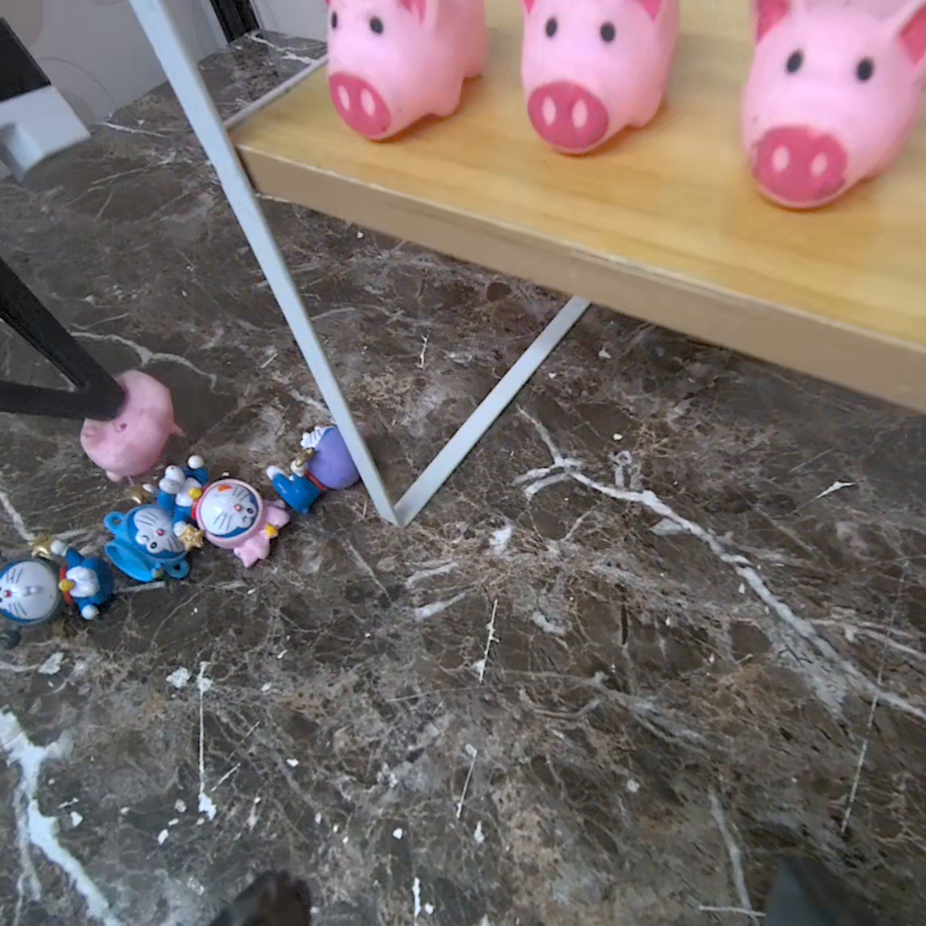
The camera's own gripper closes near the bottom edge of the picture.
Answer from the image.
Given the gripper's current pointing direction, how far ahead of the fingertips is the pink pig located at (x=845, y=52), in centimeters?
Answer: Close to 6.1 centimetres.
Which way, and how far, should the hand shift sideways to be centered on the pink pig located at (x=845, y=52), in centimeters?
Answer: About 4.9 centimetres to the right.
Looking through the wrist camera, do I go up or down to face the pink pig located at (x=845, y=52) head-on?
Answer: I'd say up.
